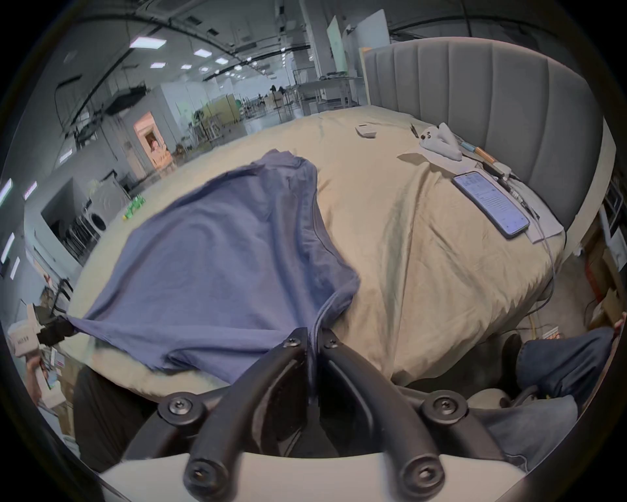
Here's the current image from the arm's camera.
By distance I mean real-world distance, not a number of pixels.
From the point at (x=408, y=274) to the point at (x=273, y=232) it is 0.179 m.
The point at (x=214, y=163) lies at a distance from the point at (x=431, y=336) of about 0.847 m.
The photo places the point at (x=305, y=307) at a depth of 0.172 m.
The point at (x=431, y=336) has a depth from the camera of 0.142 m.
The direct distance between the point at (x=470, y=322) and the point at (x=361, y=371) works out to 0.158 m.
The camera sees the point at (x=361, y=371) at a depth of 0.066 m.
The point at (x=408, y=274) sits 0.189 m from the camera.
